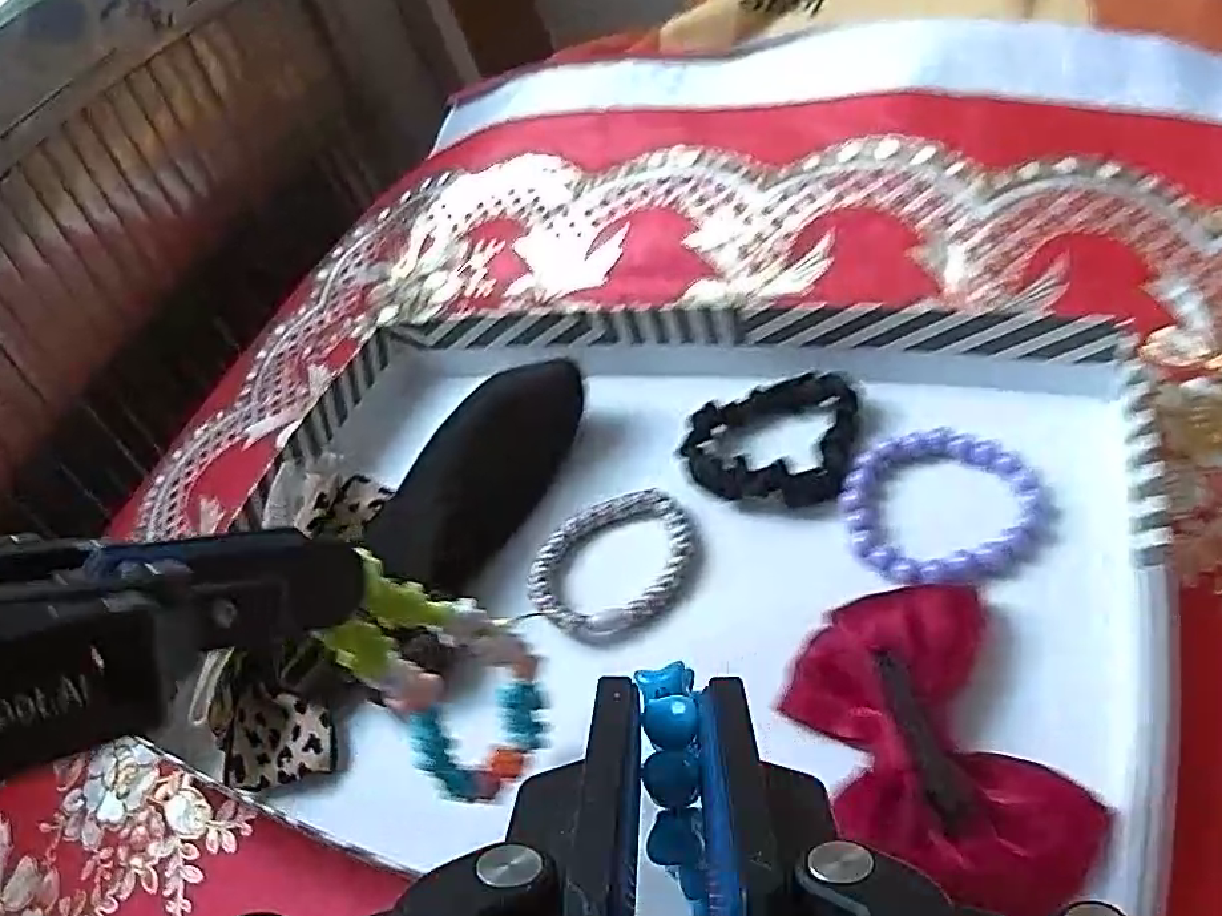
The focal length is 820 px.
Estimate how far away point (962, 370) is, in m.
0.286
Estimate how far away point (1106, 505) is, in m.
0.240
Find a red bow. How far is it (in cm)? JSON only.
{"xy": [1009, 834], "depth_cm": 17.4}
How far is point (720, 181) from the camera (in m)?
0.391
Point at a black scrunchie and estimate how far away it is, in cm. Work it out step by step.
Pixel: (728, 480)
Opposite edges: (690, 477), (856, 425)
Size in the image = sqrt((856 - 690)**2 + (477 - 425)**2) = 174 px
Physical size ~ 6.2 cm
Depth = focal length * physical size / size in the image = 820 * 6.2 / 174 = 29.2 cm
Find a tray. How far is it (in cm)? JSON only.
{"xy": [1076, 684], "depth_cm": 20.8}
